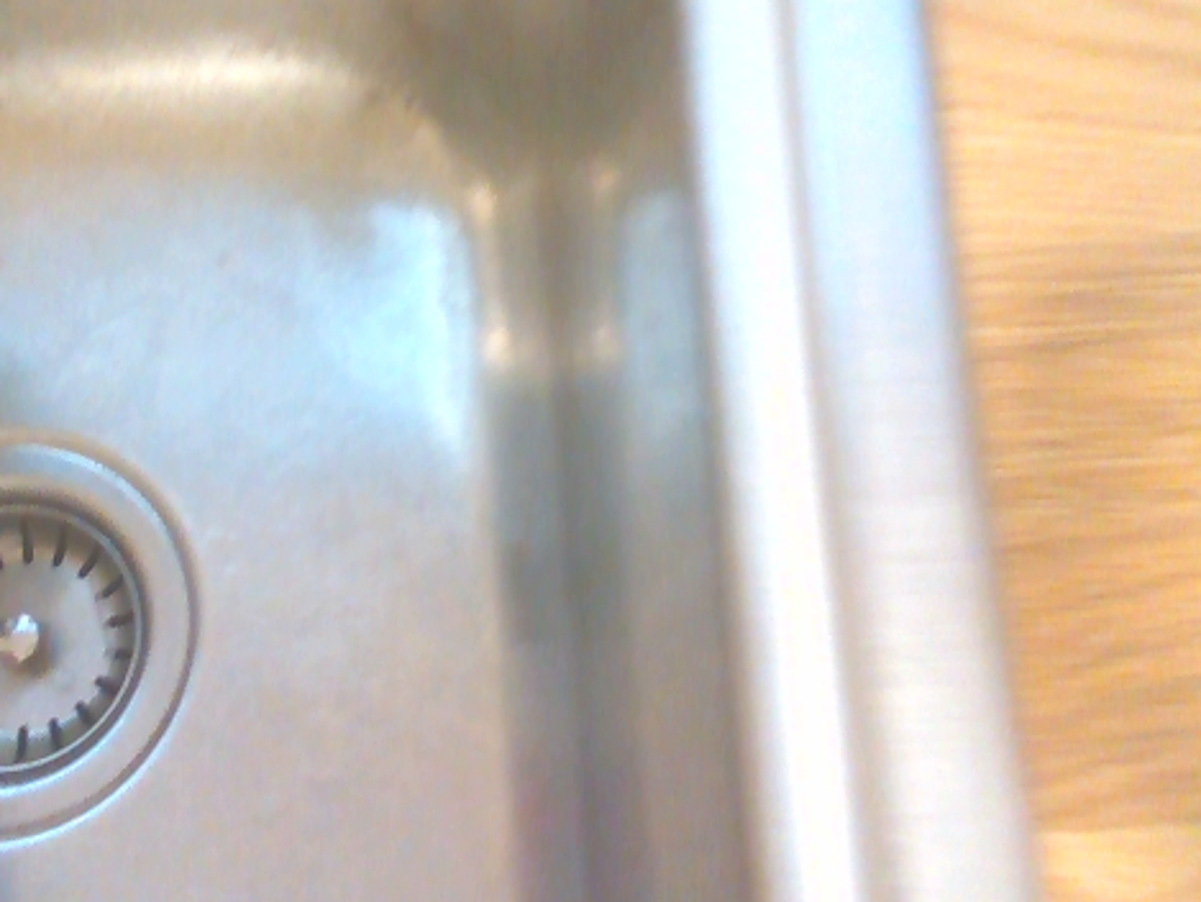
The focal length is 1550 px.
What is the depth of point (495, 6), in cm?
43.1
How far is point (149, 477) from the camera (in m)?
0.465
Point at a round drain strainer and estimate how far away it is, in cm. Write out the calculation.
Location: (11, 626)
Opposite edges: (10, 508), (10, 775)
Span in pixels = 775 − 508 = 267 px
Physical span ≈ 7.7 cm
Distance from the camera = focal length × physical span / span in pixels = 1550 × 7.7 / 267 = 44.7 cm
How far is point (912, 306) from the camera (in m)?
0.266
